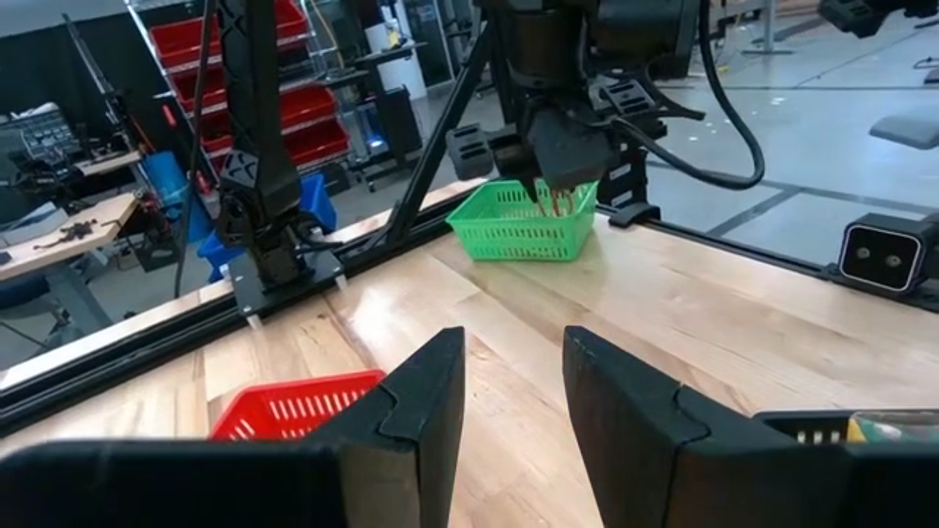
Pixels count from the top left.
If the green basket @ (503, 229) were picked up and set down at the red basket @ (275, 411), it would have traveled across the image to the left.
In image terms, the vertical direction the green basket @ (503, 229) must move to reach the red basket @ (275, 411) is down.
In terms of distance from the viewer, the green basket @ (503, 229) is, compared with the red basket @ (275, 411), farther.
